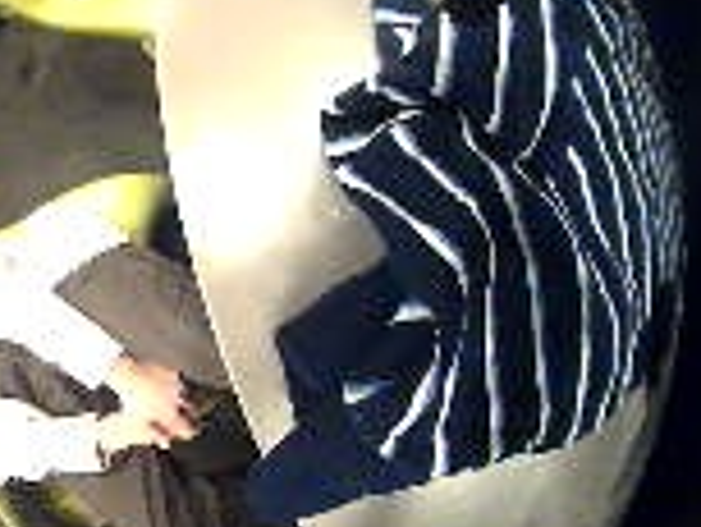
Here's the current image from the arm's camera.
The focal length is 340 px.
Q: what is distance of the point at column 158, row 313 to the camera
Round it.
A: 43 cm.
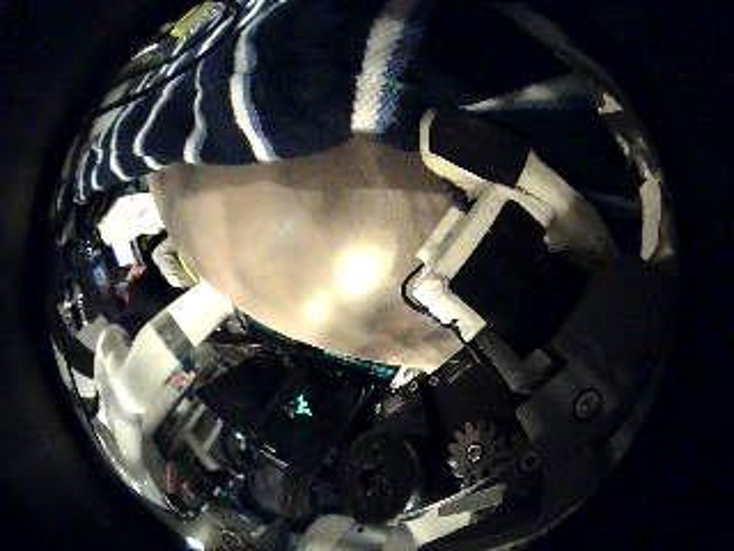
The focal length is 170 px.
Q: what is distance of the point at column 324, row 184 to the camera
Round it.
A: 9 cm.
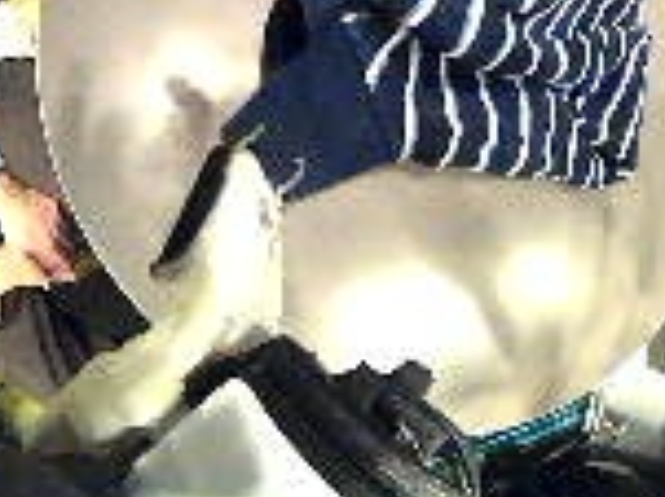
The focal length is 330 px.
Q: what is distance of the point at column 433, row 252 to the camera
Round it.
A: 23 cm.
